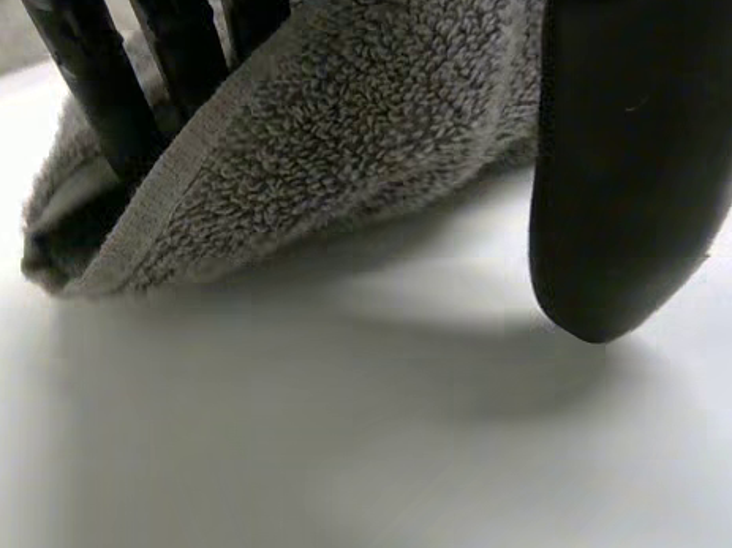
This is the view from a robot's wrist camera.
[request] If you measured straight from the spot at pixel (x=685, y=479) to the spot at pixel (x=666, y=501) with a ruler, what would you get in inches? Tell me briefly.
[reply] Close to 0.3 inches.
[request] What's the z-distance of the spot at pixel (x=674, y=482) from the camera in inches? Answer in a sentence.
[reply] The depth is 5.4 inches.
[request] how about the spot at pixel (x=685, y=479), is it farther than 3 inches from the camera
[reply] yes
